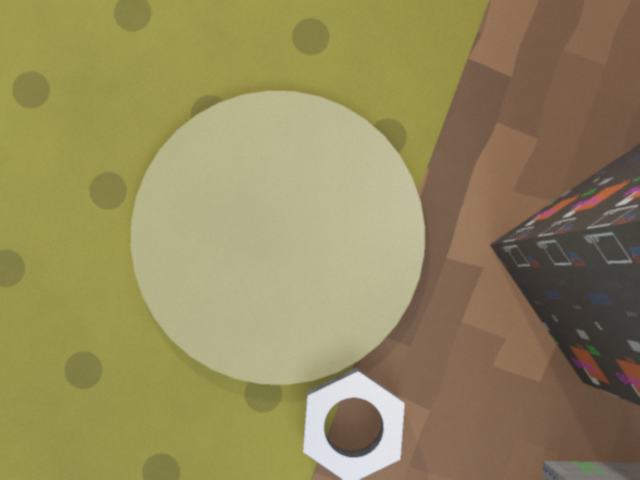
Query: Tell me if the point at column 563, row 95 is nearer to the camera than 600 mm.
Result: Yes.
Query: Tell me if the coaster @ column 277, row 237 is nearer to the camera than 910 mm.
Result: Yes.
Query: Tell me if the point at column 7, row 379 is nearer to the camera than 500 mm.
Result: Yes.
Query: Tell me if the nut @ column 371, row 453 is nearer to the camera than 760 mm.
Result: Yes.
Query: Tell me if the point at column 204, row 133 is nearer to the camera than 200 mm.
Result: No.
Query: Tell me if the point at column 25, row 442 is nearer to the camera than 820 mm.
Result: Yes.
